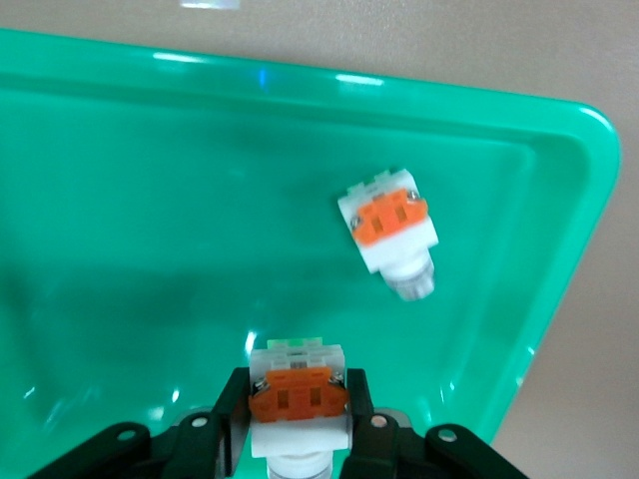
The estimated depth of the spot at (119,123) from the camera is 171 mm.
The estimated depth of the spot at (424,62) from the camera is 175 mm.
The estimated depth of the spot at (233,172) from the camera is 187 mm.
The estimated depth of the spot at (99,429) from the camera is 255 mm.
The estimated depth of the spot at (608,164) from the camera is 178 mm.
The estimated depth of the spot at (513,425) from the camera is 307 mm.
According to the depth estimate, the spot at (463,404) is 270 mm from the camera.
